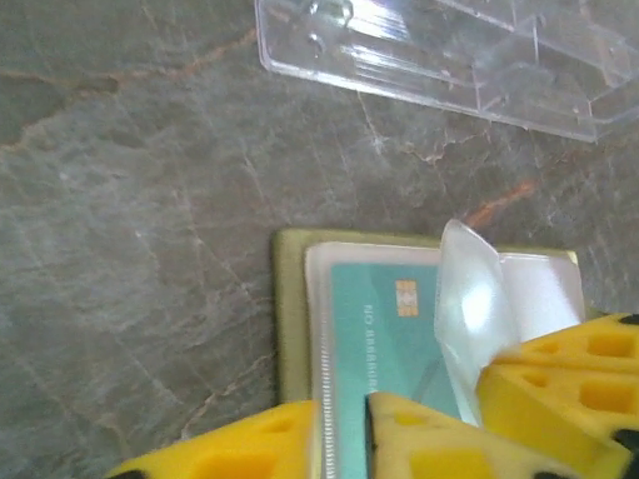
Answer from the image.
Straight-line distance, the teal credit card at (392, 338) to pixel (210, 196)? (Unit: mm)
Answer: About 66 millimeters
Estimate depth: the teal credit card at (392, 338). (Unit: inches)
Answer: About 5.7 inches
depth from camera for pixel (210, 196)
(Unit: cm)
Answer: About 13.1 centimeters
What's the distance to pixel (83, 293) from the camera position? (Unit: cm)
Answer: About 11.1 centimeters
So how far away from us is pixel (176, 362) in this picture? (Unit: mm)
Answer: About 119 millimeters
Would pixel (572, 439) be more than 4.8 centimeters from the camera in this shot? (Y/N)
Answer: Y
